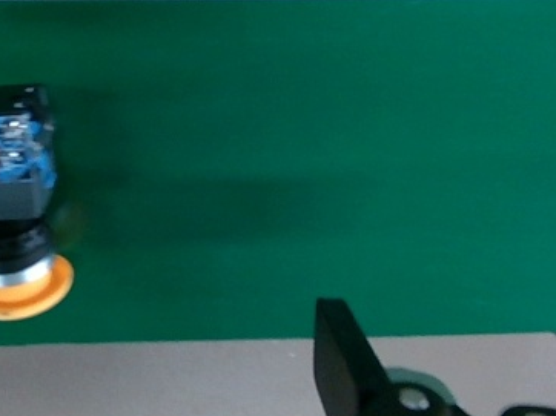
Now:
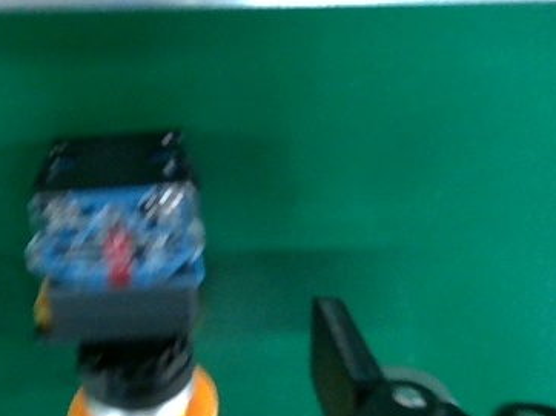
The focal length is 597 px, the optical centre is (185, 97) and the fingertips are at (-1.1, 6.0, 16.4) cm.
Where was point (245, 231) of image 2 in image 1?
[185, 163]
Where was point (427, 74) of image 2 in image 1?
[323, 49]
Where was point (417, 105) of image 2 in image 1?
[317, 70]
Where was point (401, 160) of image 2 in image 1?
[307, 111]
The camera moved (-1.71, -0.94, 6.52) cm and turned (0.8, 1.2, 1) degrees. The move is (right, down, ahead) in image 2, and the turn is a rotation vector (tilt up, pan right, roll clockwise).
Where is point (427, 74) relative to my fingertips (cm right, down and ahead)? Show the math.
In image 1: (323, 49)
Lens distortion: small
Without the rotation = (323, 49) rotated by (-0.8, -1.2, -1) degrees = (309, 55)
Disparity in x = 309 - 427 = -118 px
Pixels from centre = 309 - 185 = 124 px
Depth = (focal length · move right - pixels from centre · move ahead) / disparity = (597 · (-1.71) - 124 · 6.52) / (-118) = (-1020.87 - 808.48) / (-118) = -1829.35 / (-118) = 15.5 cm
Right of the camera = (x - centre x) · depth / focal length = (427 - 185) · 15.5 / 597 = 6.3 cm
Down from the camera = (y - centre y) · depth / focal length = (74 - 97) · 15.5 / 597 = -0.6 cm
From the fingertips = (right, down, depth) - fingertips = (6.3, -0.6, 15.5) - (-1.1, 6.0, 16.4) = (7.4, -6.6, -0.9) cm
Between the fingers? no
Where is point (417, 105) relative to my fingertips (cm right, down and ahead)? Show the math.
In image 1: (317, 70)
Lens distortion: small
Without the rotation = (317, 70) rotated by (-0.8, -1.2, -1) degrees = (303, 76)
Disparity in x = 303 - 417 = -114 px
Pixels from centre = 303 - 185 = 118 px
Depth = (focal length · move right - pixels from centre · move ahead) / disparity = (597 · (-1.71) - 118 · 6.52) / (-114) = (-1020.87 - 769.36) / (-114) = -1790.23 / (-114) = 15.7 cm
Right of the camera = (x - centre x) · depth / focal length = (417 - 185) · 15.7 / 597 = 6.1 cm
Down from the camera = (y - centre y) · depth / focal length = (105 - 97) · 15.7 / 597 = 0.2 cm
From the fingertips = (right, down, depth) - fingertips = (6.1, 0.2, 15.7) - (-1.1, 6.0, 16.4) = (7.2, -5.8, -0.7) cm
Between the fingers? no
